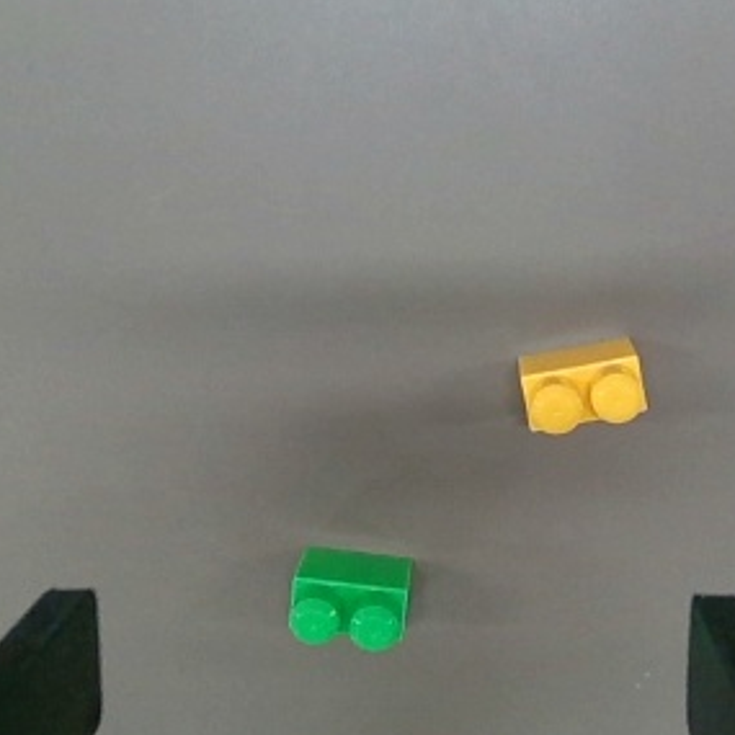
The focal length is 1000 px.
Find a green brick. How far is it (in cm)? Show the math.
Position in the image: (354, 597)
Endpoints: (293, 593), (408, 605)
Size in pixels = √((408 - 293)² + (605 - 593)²) = 116 px
Real size ≈ 6.2 cm
Distance = focal length · real size / size in pixels = 1000 · 6.2 / 116 = 53.4 cm
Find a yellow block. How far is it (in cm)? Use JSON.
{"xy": [581, 388], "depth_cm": 50.9}
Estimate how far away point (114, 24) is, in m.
0.527
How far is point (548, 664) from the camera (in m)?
0.583
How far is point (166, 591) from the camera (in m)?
0.577
